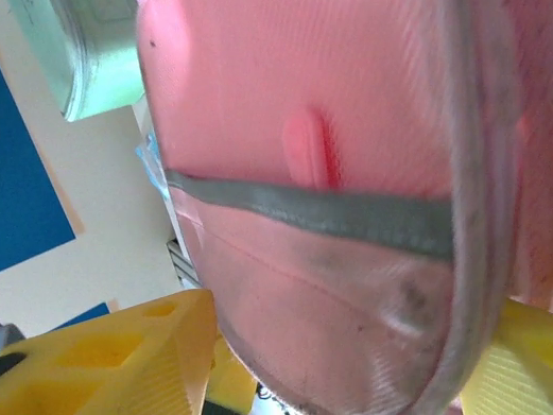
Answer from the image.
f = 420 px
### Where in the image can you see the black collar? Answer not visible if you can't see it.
not visible

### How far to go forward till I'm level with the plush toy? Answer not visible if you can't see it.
not visible

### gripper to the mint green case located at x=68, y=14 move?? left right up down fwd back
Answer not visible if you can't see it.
I'd say 23.2 cm to the left, 2.4 cm up and 31.4 cm forward.

